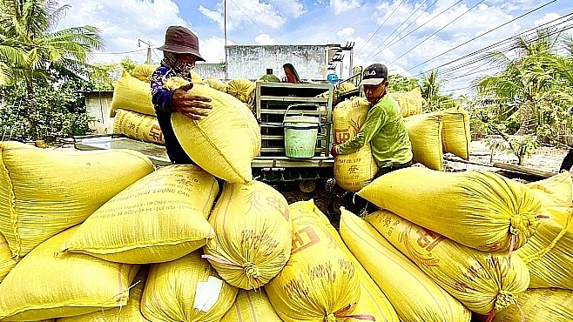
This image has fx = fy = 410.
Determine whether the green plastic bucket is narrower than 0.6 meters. Yes
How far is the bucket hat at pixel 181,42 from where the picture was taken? About 2.65 meters.
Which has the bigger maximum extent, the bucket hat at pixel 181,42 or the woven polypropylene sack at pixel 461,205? I'd go with the woven polypropylene sack.
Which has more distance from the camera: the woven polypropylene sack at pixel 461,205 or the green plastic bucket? The green plastic bucket is the farther one.
